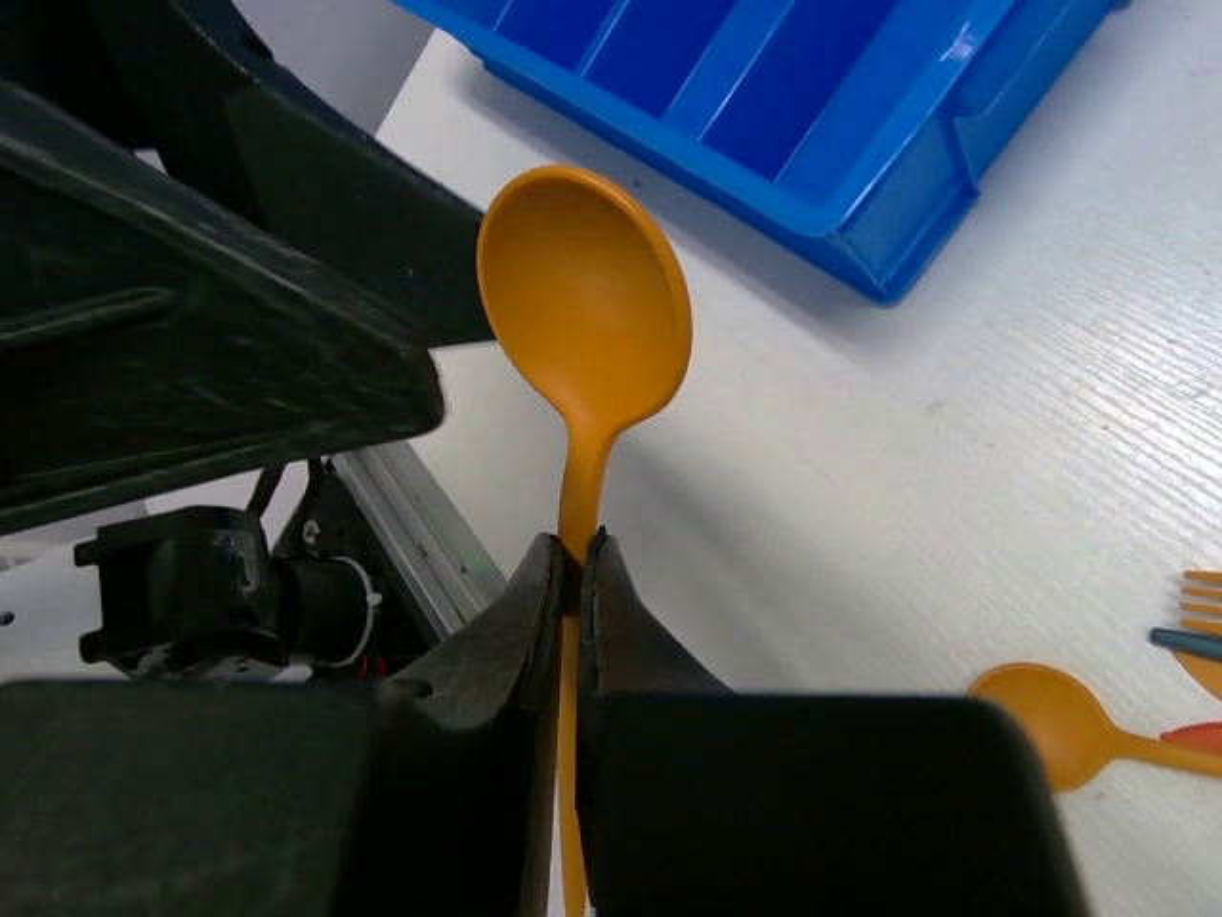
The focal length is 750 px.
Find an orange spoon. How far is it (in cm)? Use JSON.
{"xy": [1072, 730], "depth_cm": 24.3}
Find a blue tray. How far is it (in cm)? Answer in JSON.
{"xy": [842, 123], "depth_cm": 32.4}
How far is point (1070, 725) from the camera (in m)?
0.243
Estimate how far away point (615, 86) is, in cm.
35.4
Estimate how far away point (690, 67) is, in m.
0.374
